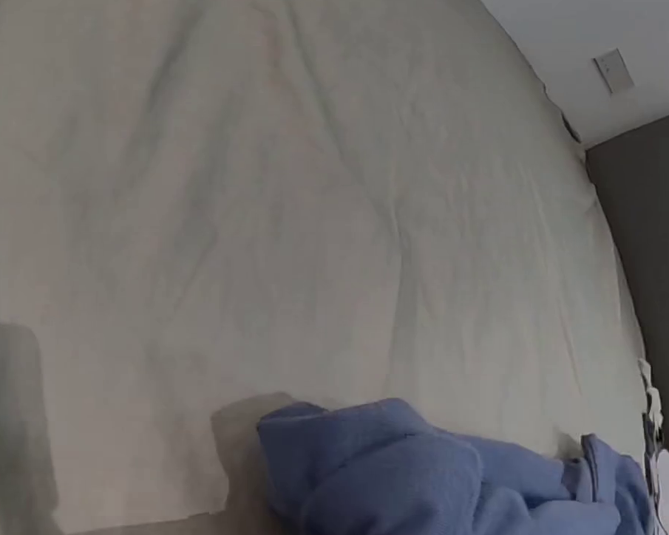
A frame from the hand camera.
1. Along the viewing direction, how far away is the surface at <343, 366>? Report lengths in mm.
approx. 153 millimeters
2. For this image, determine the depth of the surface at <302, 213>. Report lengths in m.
approx. 0.172 meters
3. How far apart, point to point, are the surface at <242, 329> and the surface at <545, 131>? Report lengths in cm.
approx. 85.6 centimeters
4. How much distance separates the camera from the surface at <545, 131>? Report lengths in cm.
approx. 78.8 centimeters
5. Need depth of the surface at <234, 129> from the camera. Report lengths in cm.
approx. 16.4 centimeters
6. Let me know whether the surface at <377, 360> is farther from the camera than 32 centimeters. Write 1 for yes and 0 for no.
0
